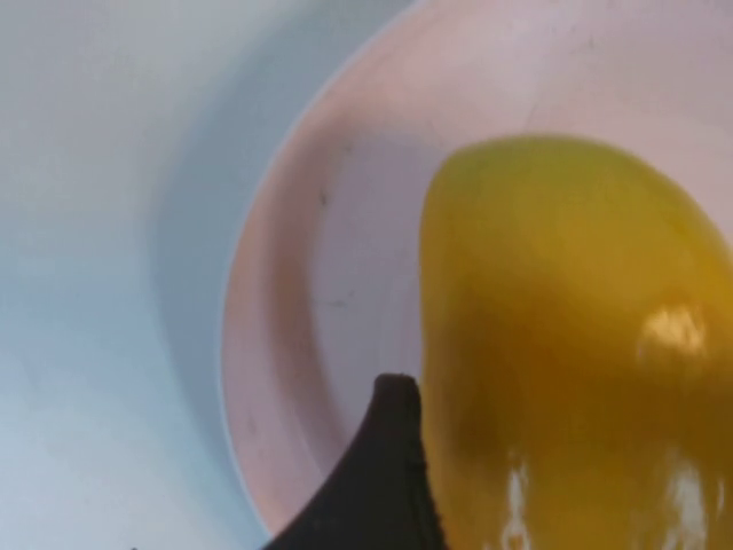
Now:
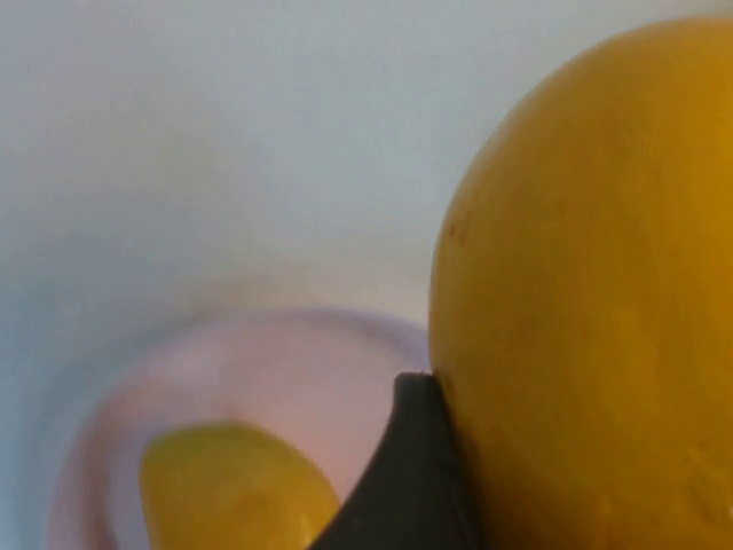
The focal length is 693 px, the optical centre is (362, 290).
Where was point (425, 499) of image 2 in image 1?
on the gripper
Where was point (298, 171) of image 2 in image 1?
out of view
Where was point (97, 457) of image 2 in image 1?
[328, 166]
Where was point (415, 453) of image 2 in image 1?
on the gripper
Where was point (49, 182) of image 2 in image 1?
out of view
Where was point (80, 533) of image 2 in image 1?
[276, 270]
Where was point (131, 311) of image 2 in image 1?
out of view
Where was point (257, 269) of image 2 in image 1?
out of view
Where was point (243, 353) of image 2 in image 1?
[610, 61]
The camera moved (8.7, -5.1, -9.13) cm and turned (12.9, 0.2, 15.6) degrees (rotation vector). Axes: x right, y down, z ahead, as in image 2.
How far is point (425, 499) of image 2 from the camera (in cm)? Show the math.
In image 1: it moves with the camera, so can't triangulate
Estimated depth ≈ 7.7 cm
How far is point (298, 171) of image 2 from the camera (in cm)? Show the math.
In image 1: out of view, so can't triangulate
Estimated depth ≈ 25.5 cm
